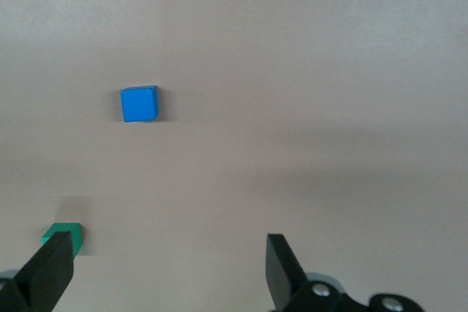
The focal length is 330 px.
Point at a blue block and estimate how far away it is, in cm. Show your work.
Pixel: (139, 100)
Edge pixels: (122, 105), (157, 103)
Span in pixels = sqrt((157 - 122)^2 + (105 - 103)^2) = 35 px
Physical span ≈ 5.4 cm
Distance from the camera = focal length * physical span / span in pixels = 330 * 5.4 / 35 = 50.9 cm
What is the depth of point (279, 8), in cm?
52.0
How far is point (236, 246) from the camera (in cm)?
60.7
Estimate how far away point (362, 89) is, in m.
0.54
